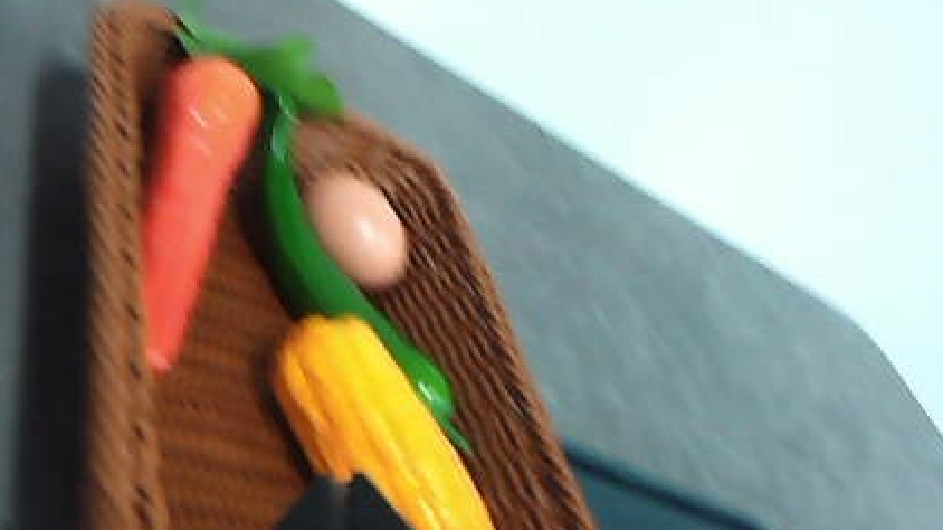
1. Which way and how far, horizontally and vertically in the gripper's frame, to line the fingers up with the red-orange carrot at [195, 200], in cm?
left by 5.6 cm; down by 4.1 cm
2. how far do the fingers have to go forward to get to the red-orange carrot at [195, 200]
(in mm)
256 mm
